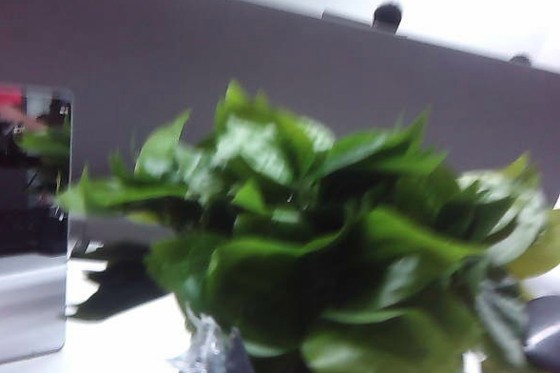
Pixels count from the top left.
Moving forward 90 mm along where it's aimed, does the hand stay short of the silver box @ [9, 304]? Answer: yes
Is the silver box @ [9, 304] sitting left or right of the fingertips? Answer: left
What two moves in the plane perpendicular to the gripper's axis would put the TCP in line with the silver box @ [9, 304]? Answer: 220 mm to the left, then 212 mm down
